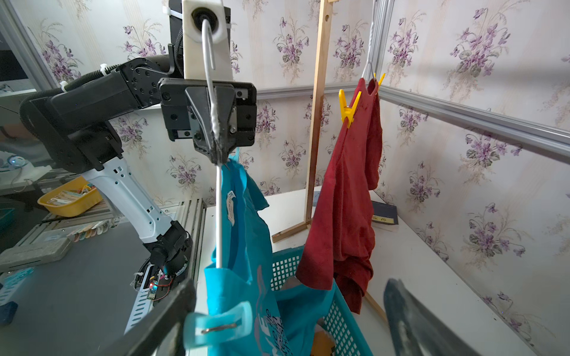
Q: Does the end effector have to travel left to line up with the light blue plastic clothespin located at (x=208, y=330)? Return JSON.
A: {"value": true}
